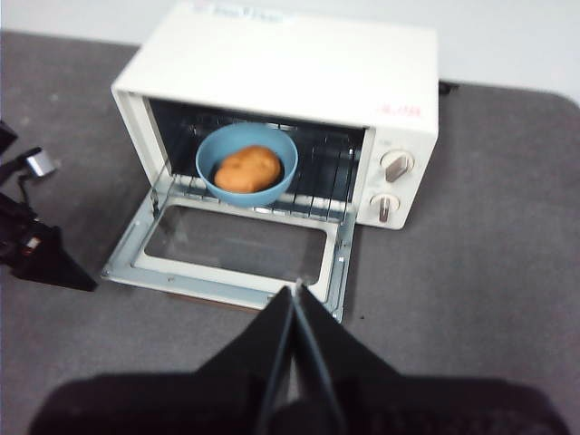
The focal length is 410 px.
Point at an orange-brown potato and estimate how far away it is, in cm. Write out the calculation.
Pixel: (247, 170)
Endpoints: (213, 178), (280, 161)
Apparent span = sqrt((280 - 213)^2 + (178 - 161)^2) = 69 px
Actual span ≈ 8.4 cm
Depth = focal length * actual span / apparent span = 410 * 8.4 / 69 = 49.9 cm
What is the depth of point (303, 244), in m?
0.581
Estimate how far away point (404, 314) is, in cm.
52.3
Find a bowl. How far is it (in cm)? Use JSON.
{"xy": [247, 136], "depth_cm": 51.6}
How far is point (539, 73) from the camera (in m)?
0.778
